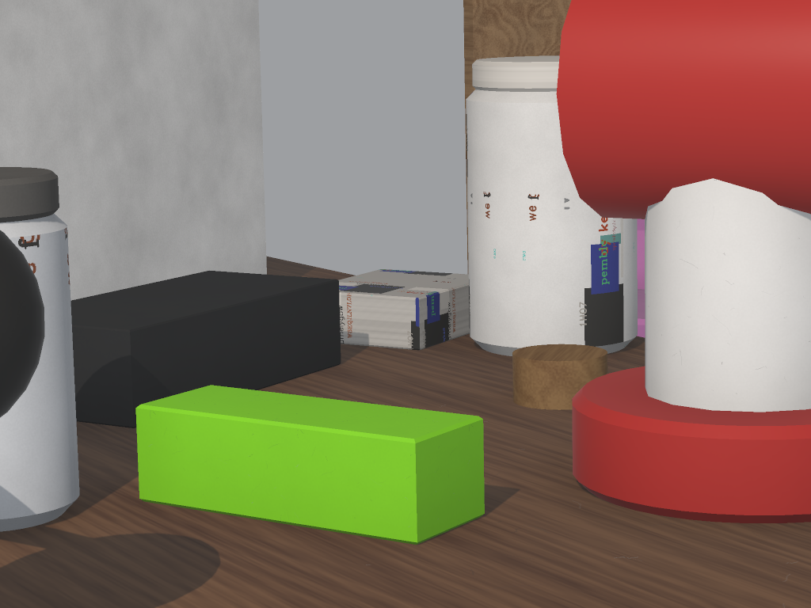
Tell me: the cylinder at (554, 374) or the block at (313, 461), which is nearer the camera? block
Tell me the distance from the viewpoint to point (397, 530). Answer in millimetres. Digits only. 709
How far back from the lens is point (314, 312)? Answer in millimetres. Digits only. 1016
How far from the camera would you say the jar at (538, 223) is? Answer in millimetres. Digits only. 1030
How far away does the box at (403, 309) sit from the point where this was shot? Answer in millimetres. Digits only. 1077
